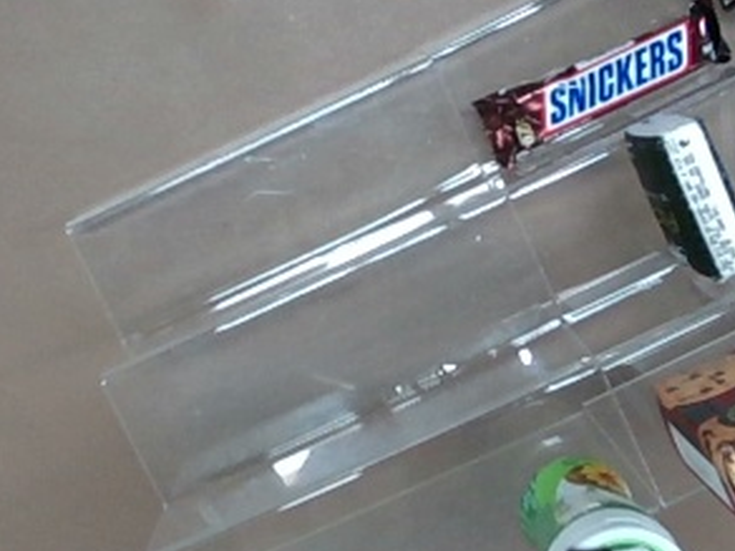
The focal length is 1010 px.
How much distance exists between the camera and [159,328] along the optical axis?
58.4 centimetres

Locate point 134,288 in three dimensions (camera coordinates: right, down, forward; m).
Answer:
(-0.136, 0.007, 0.582)

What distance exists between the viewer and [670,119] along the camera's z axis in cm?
46.6

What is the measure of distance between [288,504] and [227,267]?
137mm

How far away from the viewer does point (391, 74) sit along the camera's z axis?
22.12 inches

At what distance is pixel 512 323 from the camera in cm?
58.6

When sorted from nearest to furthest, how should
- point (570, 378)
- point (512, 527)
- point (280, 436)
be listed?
1. point (512, 527)
2. point (570, 378)
3. point (280, 436)

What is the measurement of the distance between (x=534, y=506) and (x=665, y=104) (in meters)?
0.23

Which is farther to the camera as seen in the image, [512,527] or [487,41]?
[487,41]

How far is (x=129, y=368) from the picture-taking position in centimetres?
58.5

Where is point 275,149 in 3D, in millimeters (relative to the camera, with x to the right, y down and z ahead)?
(-52, -72, 566)

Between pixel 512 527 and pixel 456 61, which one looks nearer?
pixel 512 527

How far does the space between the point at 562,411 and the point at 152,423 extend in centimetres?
23.9

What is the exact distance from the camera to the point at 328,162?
0.57m

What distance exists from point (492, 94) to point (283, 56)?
0.395 feet

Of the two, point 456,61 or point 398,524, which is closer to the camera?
point 398,524

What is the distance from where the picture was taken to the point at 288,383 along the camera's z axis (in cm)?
58.9

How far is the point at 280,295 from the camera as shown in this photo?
0.58m

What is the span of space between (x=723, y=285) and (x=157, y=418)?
327mm

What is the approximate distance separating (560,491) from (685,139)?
0.16 metres

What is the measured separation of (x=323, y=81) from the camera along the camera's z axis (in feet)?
1.85

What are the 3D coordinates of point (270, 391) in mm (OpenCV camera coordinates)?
(-57, 68, 590)

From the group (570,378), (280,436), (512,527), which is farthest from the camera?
(280,436)
